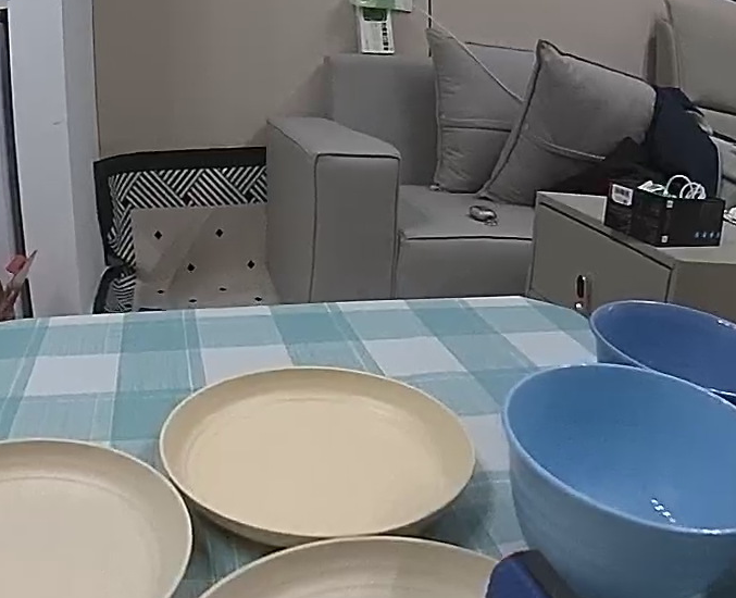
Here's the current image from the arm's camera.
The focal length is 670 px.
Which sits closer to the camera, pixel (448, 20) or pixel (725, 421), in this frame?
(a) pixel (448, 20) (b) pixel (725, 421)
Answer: (b) pixel (725, 421)
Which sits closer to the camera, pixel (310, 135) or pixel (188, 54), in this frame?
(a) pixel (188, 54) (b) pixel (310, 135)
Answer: (b) pixel (310, 135)
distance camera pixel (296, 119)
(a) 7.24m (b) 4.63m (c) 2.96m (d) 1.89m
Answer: (d) 1.89m
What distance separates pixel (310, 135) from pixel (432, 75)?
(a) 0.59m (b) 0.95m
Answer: (a) 0.59m
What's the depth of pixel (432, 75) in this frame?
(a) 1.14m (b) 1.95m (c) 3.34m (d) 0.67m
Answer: (b) 1.95m
